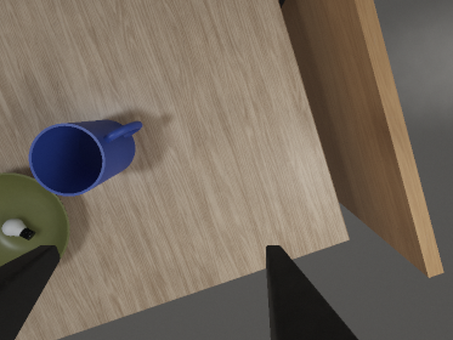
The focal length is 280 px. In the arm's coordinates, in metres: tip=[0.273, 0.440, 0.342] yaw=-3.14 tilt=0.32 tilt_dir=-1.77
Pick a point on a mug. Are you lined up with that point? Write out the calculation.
Mug: pixel (79, 154)
Spot straight below the gripper: (213, 141)
Offset right in the image ≈ -0.197 m
Offset up in the image ≈ -0.017 m
Image right, in the arm's axes = (cos(yaw), sin(yaw)) = (cos(-3.14), sin(-3.14)) = (-1.000, -0.002)
Image up, in the arm's axes = (-sin(yaw), cos(yaw)) = (0.002, -1.000)
Move = offset right × image right + offset up × image up = -0.197 × (-1.000, -0.002) + (-0.017) × (0.002, -1.000) = (0.197, 0.017) m
New position = tip + move = (0.273, 0.440) + (0.197, 0.017) = (0.470, 0.457) m
Length of the move = √(0.197² + 0.017²) = 0.198 m
Lined up (within 0.02 m)? 0.198 ≥ 0.02, so no
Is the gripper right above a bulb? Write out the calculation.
Bulb: pixel (17, 228)
Spot straight below the gripper: (213, 141)
Offset right in the image ≈ -0.281 m
Offset up in the image ≈ -0.122 m
Image right, in the arm's axes = (cos(yaw), sin(yaw)) = (cos(-3.14), sin(-3.14)) = (-1.000, -0.002)
Image up, in the arm's axes = (-sin(yaw), cos(yaw)) = (0.002, -1.000)
Move = offset right × image right + offset up × image up = -0.281 × (-1.000, -0.002) + (-0.122) × (0.002, -1.000) = (0.281, 0.123) m
New position = tip + move = (0.273, 0.440) + (0.281, 0.123) = (0.554, 0.563) m
Length of the move = √(0.281² + 0.123²) = 0.307 m
Lined up (within 0.02 m)? 0.307 ≥ 0.02, so no
